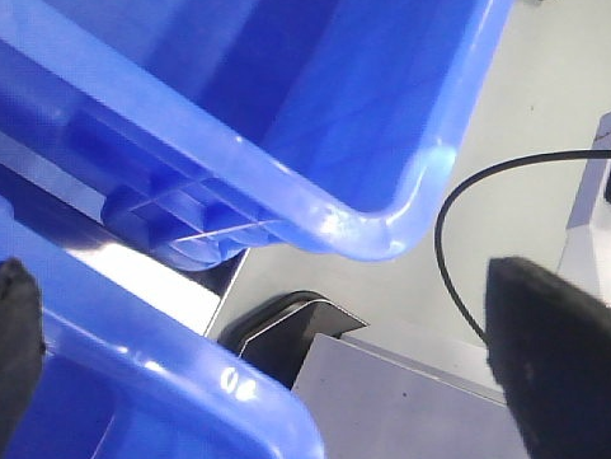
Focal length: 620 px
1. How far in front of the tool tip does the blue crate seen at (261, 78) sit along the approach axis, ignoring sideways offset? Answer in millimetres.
around 280 mm
